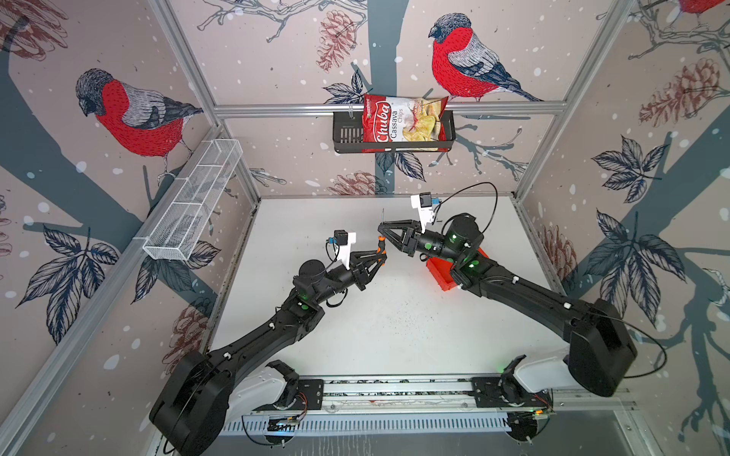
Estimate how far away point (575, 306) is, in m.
0.462
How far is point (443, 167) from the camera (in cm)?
117.2
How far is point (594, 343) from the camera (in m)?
0.420
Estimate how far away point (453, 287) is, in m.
0.933
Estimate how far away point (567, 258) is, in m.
0.970
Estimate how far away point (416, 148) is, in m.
0.905
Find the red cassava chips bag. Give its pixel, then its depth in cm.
(398, 119), 88.8 cm
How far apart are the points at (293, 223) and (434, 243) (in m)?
0.687
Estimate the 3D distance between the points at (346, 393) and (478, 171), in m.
0.967
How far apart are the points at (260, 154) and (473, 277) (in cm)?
92.8
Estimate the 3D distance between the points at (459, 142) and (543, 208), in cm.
42.6
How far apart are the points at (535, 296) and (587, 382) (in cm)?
14.4
